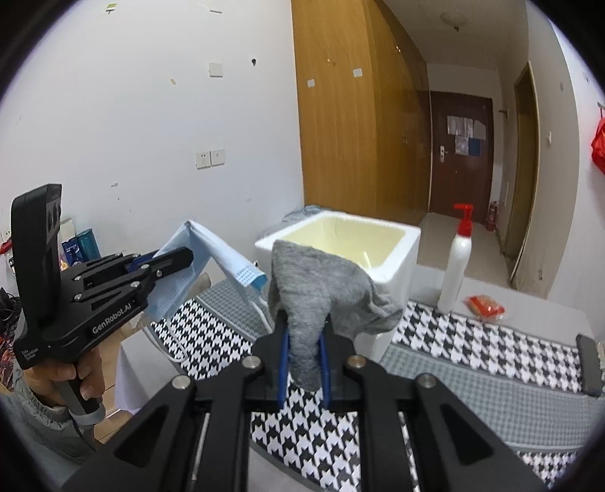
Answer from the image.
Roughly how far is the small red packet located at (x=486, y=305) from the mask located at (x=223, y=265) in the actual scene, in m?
0.45 metres.
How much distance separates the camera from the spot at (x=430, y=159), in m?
3.00 metres.
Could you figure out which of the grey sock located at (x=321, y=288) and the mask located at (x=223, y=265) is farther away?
The mask.
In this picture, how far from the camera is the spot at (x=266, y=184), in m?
1.44 metres.
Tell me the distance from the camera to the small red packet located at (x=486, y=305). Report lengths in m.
0.33 metres.
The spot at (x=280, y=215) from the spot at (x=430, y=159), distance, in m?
2.85 metres.
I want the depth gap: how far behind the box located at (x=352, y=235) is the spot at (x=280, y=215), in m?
1.23 metres.
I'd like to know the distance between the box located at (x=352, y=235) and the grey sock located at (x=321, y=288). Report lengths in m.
0.28 metres.
